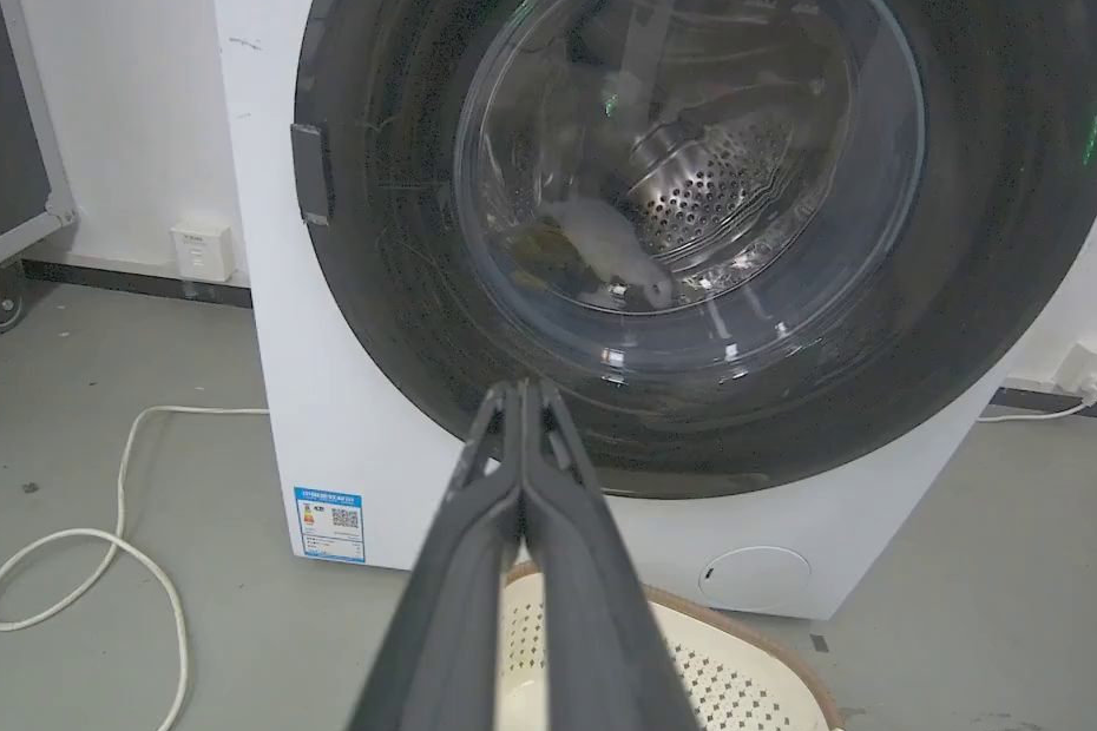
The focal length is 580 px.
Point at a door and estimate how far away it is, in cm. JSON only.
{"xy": [1006, 223], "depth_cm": 34.3}
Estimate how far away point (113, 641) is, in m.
0.57
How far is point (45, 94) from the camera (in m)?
0.92
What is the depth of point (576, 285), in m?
0.47
